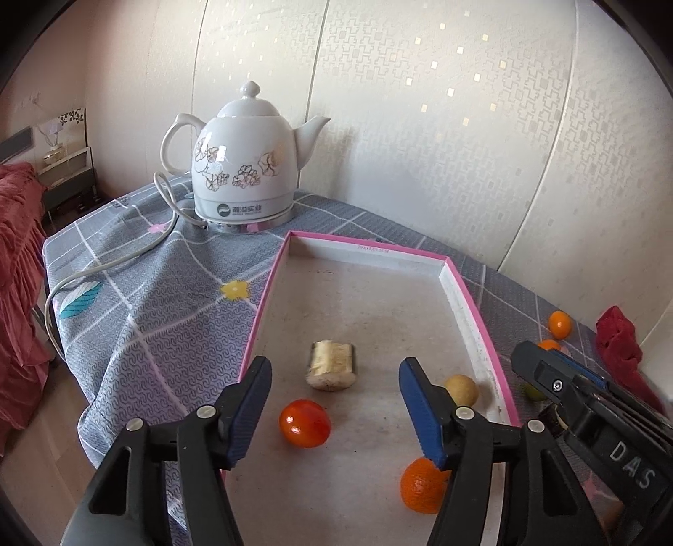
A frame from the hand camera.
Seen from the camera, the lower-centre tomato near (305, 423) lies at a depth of 13.0 cm.
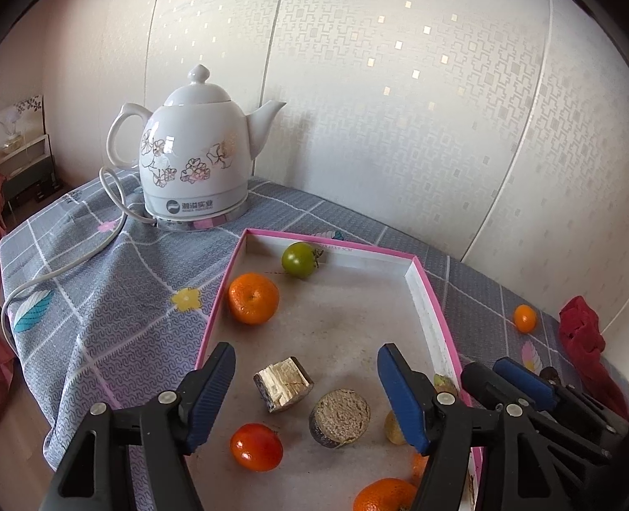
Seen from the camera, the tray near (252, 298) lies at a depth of 18.0 cm.
